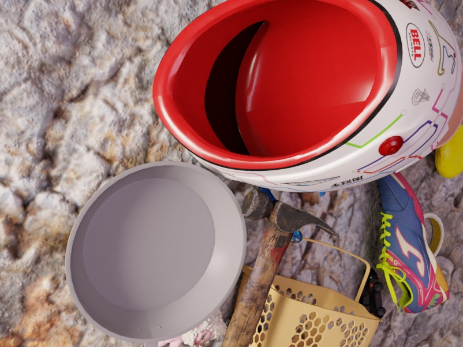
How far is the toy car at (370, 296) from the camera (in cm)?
86.0
